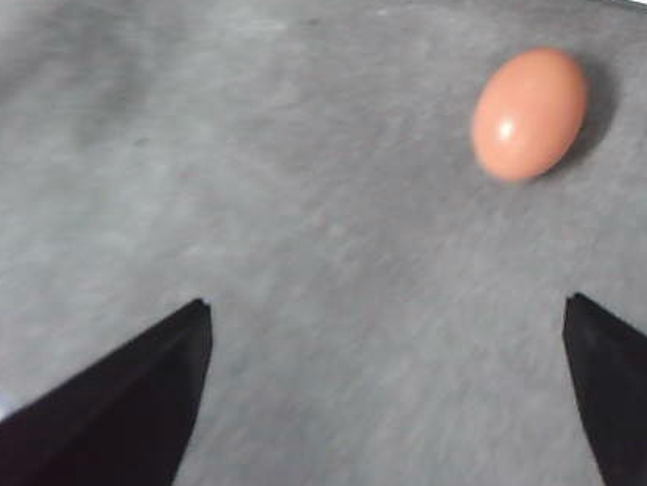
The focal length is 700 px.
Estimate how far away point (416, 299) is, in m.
0.310
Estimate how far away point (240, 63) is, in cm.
40.6
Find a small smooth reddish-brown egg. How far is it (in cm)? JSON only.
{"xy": [529, 112], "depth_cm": 28.3}
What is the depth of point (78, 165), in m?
0.425
